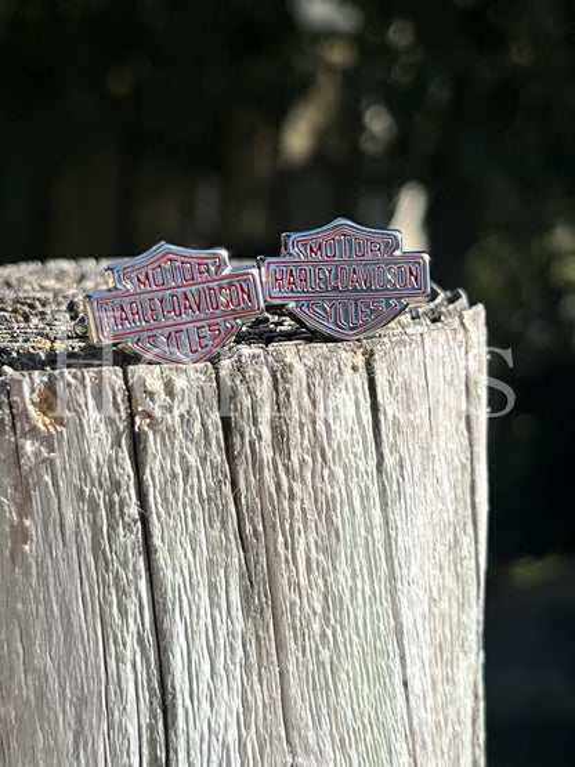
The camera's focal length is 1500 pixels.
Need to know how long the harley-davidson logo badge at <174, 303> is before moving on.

20 millimetres

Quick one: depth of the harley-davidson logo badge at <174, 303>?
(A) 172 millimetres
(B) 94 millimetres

A

